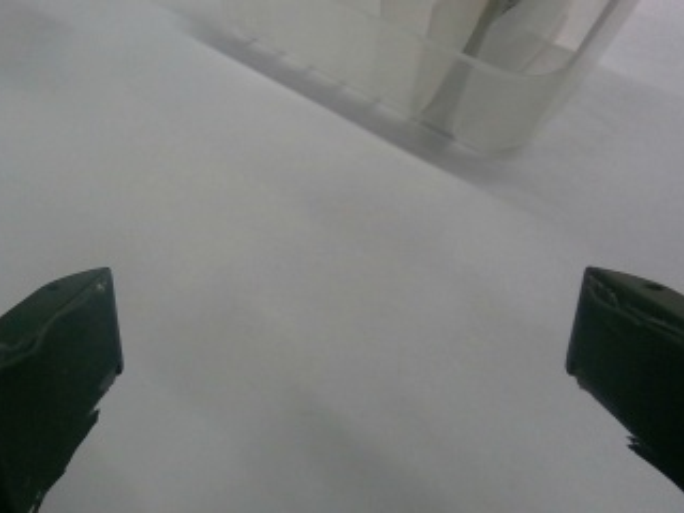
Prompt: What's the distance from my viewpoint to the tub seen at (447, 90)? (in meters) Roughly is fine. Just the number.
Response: 0.23

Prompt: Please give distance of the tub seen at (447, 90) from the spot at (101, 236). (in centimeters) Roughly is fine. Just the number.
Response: 18

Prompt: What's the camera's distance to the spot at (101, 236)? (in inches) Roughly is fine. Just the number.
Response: 8

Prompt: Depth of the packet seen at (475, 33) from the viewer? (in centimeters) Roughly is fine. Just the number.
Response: 21

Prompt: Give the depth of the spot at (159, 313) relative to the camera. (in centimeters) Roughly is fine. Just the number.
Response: 19

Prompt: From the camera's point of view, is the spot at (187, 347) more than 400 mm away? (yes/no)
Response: No.

